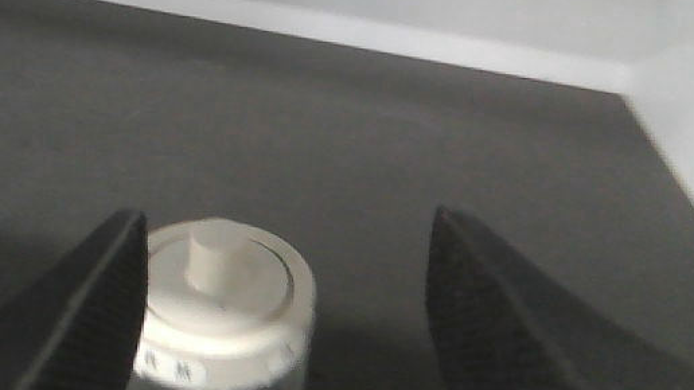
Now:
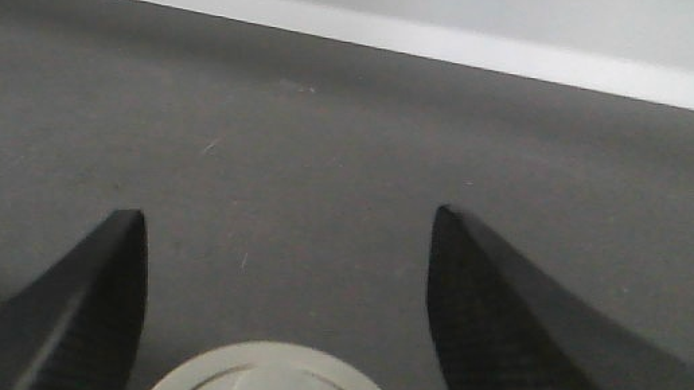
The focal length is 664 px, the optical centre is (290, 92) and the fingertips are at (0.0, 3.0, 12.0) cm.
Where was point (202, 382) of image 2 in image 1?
[168, 242]
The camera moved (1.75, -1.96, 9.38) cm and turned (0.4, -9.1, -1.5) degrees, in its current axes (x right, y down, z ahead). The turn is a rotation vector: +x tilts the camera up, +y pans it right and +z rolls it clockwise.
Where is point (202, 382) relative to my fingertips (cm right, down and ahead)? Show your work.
In image 1: (168, 242)
Lens distortion: small
Without the rotation = (168, 242) rotated by (-0.4, 9.1, 1.5) degrees = (271, 243)
Parallax in y = 243 - 382 = -139 px
Pixels from centre = 243 - 92 = 151 px
Depth = (focal length · move down - pixels from centre · move ahead) / parallax = (664 · (-1.96) - 151 · 9.38) / (-139) = (-1301.44 - 1416.38) / (-139) = -2717.82 / (-139) = 19.6 cm
Right of the camera = (x - centre x) · depth / focal length = (202 - 290) · 19.6 / 664 = -2.6 cm
Down from the camera = (y - centre y) · depth / focal length = (382 - 92) · 19.6 / 664 = 8.6 cm
From the fingertips = (right, down, depth) - fingertips = (-2.6, 8.6, 19.6) - (0.0, 3.0, 12.0) = (-2.6, 5.6, 7.6) cm
Is that point where the fingertips would close? no
